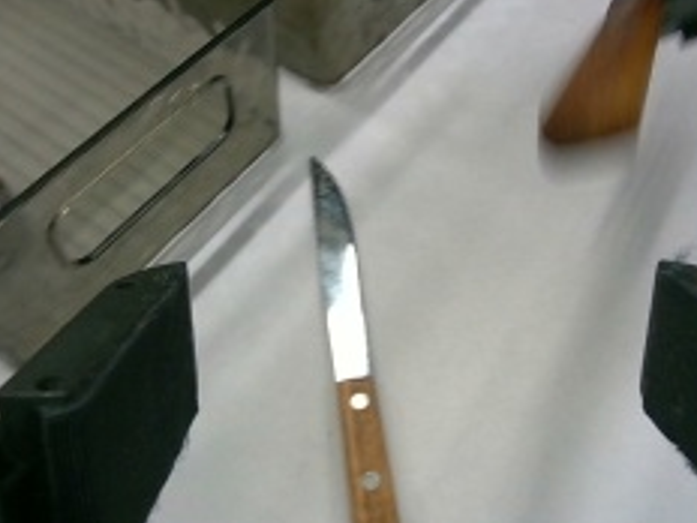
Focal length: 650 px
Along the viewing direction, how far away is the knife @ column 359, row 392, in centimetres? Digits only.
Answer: 23
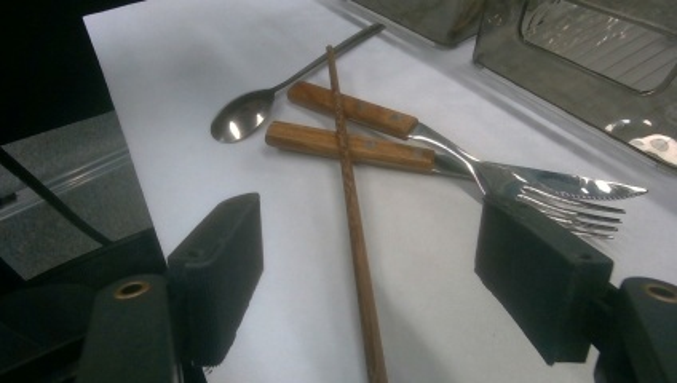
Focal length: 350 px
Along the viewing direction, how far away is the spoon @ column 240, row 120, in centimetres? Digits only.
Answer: 23
